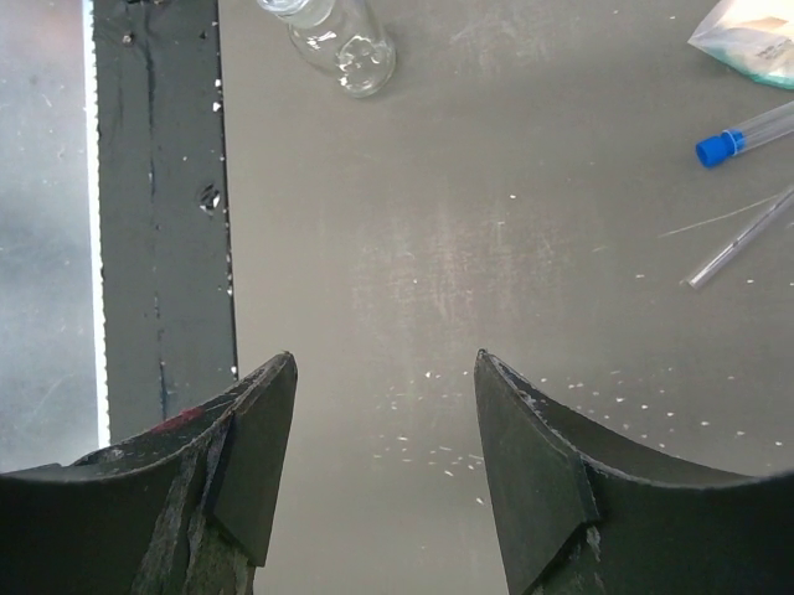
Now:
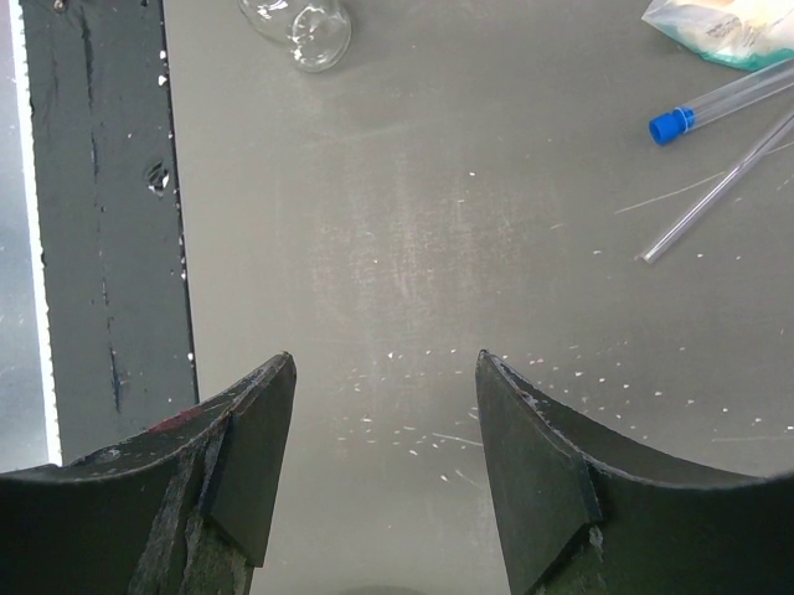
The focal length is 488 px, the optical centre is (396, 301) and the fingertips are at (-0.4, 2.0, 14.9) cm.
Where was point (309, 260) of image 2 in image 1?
[350, 280]
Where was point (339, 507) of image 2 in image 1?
[372, 525]
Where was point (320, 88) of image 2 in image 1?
[365, 113]
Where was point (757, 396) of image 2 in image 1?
out of view
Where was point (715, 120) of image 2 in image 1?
[766, 144]
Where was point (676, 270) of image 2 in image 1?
[725, 296]
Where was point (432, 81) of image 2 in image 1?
[474, 105]
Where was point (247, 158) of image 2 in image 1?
[293, 180]
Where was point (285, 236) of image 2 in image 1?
[328, 255]
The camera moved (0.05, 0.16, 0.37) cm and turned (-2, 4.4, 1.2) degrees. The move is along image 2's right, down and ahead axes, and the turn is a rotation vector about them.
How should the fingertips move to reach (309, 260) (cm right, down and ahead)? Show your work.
Same point in image 1: (350, 280)
Lens distortion: small
Corrected for the turn = (350, 280) rotated by (2, -4.4, -1.2) degrees = (311, 264)
Shift in y = 264 − 260 = 4 px, too small to triangulate
Depth ≈ 29.5 cm
Right of the camera = (x − centre x) × depth / focal length = (309 − 396) × 29.5 / 488 = -5.3 cm
Down from the camera = (y − centre y) × depth / focal length = (260 − 301) × 29.5 / 488 = -2.5 cm
Offset = (right, down, depth) − fingertips = (-5.3, -2.5, 29.5) − (-0.4, 2.0, 14.9) = (-4.9, -4.5, 14.6) cm
Is that point where the fingertips would close? no
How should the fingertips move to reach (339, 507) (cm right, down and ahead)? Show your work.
Same point in image 1: (372, 525)
Lens distortion: small
Corrected for the turn = (372, 525) rotated by (2, -4.4, -1.2) degrees = (339, 507)
Shift in x = 339 − 339 = 0 px, too small to triangulate
Depth ≈ 29.0 cm
Right of the camera = (x − centre x) × depth / focal length = (339 − 396) × 29.0 / 488 = -3.4 cm
Down from the camera = (y − centre y) × depth / focal length = (507 − 301) × 29.0 / 488 = 12.2 cm
Offset = (right, down, depth) − fingertips = (-3.4, 12.2, 29.0) − (-0.4, 2.0, 14.9) = (-3.0, 10.2, 14.1) cm
Is that point where the fingertips would close? no
